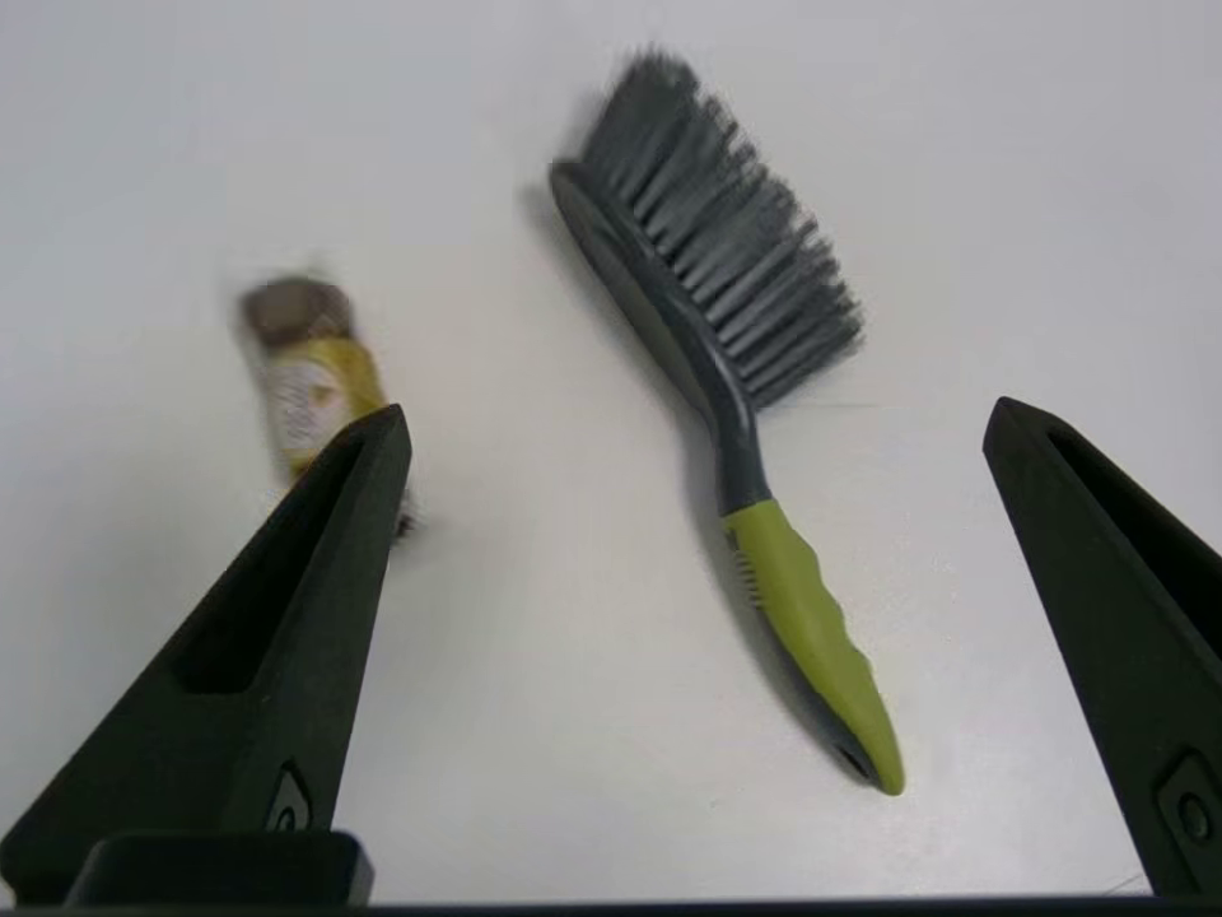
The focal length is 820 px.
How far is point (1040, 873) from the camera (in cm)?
30.6
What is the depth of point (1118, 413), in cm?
36.7
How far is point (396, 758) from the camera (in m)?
0.307
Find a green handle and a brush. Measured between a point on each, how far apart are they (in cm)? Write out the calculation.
Green handle: at (778, 562), depth ~ 30.5 cm
Brush: at (704, 246), depth ~ 33.0 cm
Offset in the image plane ~ 12.7 cm
Depth offset = 33.0 - 30.5 = 2.5 cm
Total distance = sqrt(offset in the image plane**2 + depth offset**2) = sqrt(12.7**2 + 2.5**2) = 12.9 cm
